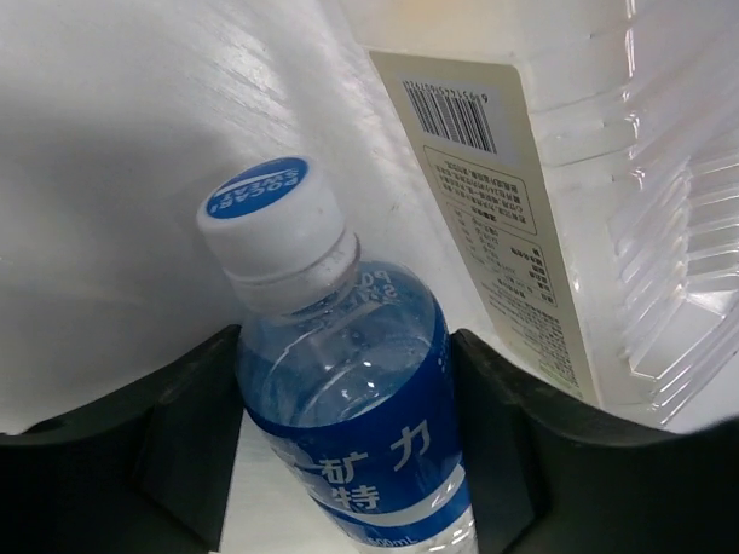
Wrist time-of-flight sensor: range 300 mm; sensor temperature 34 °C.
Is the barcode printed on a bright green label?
No, the label is beige.
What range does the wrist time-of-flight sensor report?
300 mm.
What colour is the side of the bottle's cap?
The side of the bottle's cap is white.
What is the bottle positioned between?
The bottle is between the two black gripper fingers.
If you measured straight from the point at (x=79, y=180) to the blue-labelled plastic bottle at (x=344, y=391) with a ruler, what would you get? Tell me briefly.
My estimate is 7.9 cm.
